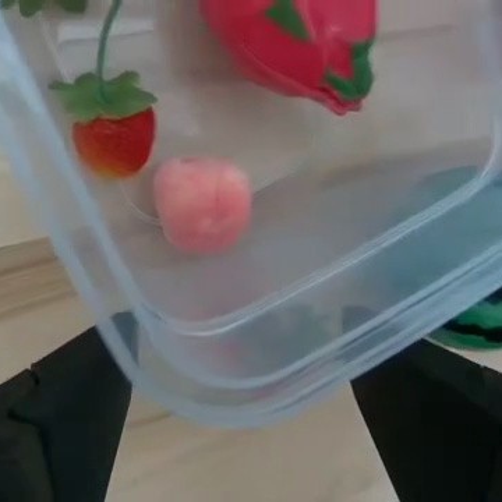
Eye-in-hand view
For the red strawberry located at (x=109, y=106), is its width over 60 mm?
No
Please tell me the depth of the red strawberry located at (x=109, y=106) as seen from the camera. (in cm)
Around 12.6 cm
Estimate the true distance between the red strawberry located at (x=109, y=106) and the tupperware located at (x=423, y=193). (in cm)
Around 13.3 cm
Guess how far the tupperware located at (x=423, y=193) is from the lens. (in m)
Around 0.186 m
